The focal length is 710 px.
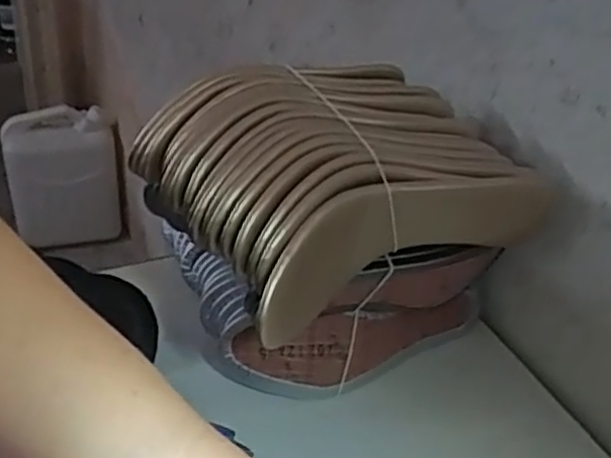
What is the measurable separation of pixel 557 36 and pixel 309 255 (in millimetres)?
226

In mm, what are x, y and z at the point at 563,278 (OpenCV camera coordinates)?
(184, 36, 513)

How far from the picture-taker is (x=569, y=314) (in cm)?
52.4

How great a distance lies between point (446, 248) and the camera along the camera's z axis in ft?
1.568

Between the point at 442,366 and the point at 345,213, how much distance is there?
20.3 centimetres

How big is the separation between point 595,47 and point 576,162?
0.237 ft

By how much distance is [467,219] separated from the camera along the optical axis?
0.461m

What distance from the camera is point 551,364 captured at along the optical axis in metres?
0.554

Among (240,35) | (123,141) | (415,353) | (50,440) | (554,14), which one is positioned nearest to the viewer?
(50,440)

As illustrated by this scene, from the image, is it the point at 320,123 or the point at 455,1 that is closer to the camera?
the point at 320,123

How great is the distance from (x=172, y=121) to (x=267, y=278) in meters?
0.153

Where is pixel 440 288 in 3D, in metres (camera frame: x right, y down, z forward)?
(0.096, 0.043, 0.508)

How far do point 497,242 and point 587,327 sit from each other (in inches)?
4.00

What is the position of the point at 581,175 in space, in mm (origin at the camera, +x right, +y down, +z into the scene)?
(179, -34, 472)

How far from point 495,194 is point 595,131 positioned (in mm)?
78

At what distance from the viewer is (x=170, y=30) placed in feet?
4.419

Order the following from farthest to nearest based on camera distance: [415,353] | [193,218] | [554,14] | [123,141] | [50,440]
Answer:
1. [123,141]
2. [415,353]
3. [554,14]
4. [193,218]
5. [50,440]

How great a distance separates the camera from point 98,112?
1.704 m

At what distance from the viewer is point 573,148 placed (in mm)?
477

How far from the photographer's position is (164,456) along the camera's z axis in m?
0.171

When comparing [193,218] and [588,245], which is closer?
[193,218]

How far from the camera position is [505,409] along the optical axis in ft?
1.730

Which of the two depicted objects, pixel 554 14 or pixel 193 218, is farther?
pixel 554 14
